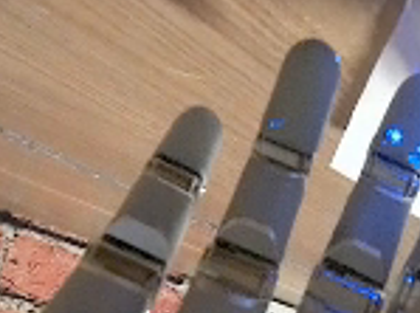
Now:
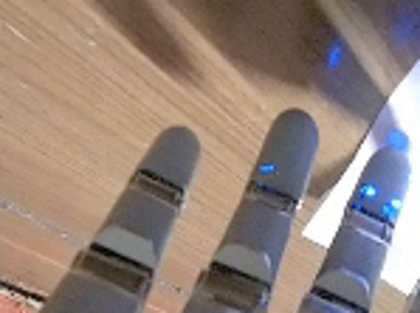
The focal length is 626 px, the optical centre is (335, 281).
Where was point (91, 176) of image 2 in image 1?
[117, 109]
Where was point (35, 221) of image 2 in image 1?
[64, 162]
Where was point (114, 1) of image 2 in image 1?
out of view
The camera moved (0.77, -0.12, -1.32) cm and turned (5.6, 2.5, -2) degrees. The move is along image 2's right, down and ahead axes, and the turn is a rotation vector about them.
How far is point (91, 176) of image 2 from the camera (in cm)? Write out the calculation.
In image 1: (117, 109)
Lens distortion: small, but non-square pixels can throw off triangulation
Depth by eye ≈ 28.5 cm
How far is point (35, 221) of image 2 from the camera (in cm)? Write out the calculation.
In image 1: (64, 162)
Lens distortion: small, but non-square pixels can throw off triangulation
Depth by eye ≈ 39.3 cm
